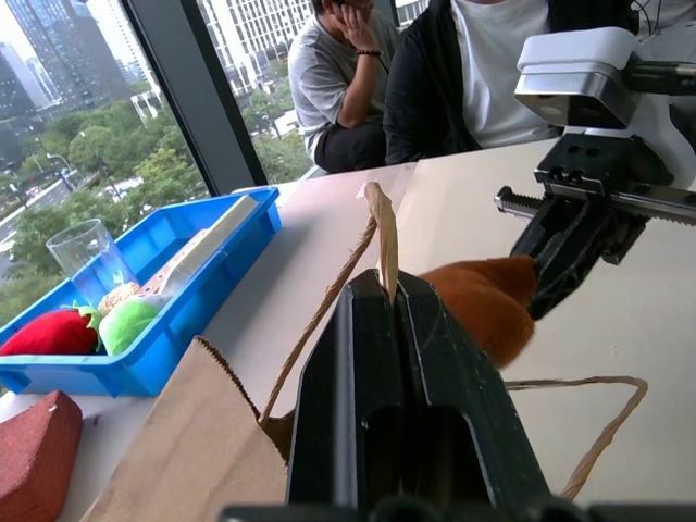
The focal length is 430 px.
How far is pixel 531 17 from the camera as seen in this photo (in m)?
0.836

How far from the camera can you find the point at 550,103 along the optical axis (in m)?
0.186

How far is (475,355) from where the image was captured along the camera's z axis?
0.221ft

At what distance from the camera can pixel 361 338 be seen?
0.067m

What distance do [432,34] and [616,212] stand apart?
2.655 ft

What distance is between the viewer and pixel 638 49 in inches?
6.55

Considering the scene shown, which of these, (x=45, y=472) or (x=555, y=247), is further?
(x=45, y=472)

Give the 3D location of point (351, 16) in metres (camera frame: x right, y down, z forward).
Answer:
(0.007, -0.592, 1.026)

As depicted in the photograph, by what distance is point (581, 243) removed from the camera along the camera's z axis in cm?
18.6

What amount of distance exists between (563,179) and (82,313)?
51.0 centimetres

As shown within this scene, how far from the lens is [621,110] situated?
0.174m

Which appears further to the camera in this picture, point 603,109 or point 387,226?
point 603,109

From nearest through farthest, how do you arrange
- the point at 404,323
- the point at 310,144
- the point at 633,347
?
the point at 404,323
the point at 633,347
the point at 310,144

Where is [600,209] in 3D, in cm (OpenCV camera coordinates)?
(11.2, -2.4, 19.0)

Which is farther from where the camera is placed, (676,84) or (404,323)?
(676,84)

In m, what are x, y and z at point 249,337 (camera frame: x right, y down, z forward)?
(-0.103, 0.078, 0.448)

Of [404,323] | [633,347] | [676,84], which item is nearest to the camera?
[404,323]

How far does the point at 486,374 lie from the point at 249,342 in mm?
402

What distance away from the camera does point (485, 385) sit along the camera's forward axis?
0.207 feet

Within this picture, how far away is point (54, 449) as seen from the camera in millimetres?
361

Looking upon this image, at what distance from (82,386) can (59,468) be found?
0.094 m

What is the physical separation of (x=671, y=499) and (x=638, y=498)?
14 mm

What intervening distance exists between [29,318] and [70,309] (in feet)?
0.218
